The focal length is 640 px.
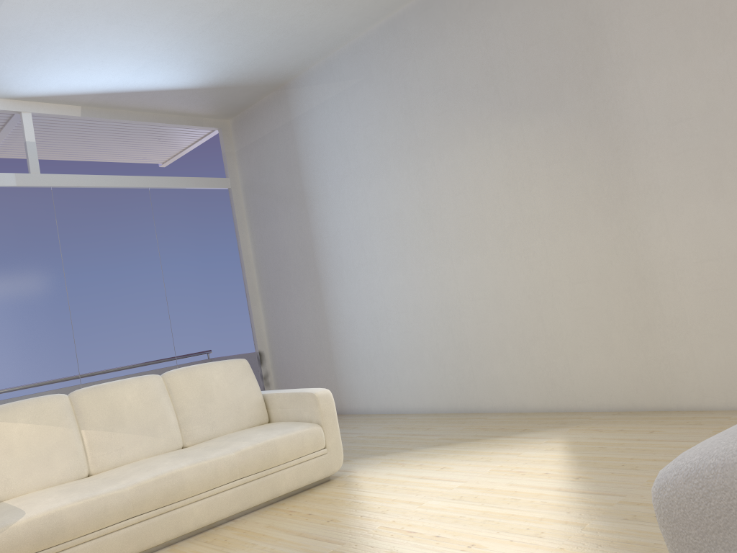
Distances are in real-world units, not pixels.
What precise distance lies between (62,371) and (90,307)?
2.18ft

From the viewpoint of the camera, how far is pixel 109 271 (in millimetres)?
6463

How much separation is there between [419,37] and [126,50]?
8.29 ft

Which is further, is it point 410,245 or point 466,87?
point 410,245

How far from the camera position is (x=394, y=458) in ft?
14.2

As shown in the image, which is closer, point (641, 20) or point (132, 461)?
point (132, 461)

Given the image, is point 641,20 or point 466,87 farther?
point 466,87

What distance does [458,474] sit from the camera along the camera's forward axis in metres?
3.63

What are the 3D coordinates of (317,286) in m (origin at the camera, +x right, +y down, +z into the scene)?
(-0.55, 0.10, 6.80)

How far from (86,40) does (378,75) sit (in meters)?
2.49

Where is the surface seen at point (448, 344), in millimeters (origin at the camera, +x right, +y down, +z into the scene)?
(695, 595, 5581)

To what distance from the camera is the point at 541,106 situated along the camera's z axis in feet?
15.6

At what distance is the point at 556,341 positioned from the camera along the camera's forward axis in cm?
482

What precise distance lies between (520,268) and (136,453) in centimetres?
304

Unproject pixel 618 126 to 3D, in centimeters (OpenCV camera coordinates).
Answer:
(170, -102, 434)

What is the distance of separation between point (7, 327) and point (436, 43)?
14.9 feet

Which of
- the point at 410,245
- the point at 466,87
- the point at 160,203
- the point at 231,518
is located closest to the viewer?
the point at 231,518

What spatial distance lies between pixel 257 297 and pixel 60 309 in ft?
7.21

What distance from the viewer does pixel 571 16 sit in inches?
178

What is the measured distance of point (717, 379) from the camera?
4031 mm

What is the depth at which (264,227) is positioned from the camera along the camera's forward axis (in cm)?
739

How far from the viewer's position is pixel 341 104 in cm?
628

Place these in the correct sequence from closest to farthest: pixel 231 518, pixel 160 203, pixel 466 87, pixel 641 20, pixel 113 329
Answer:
pixel 231 518 < pixel 641 20 < pixel 466 87 < pixel 113 329 < pixel 160 203
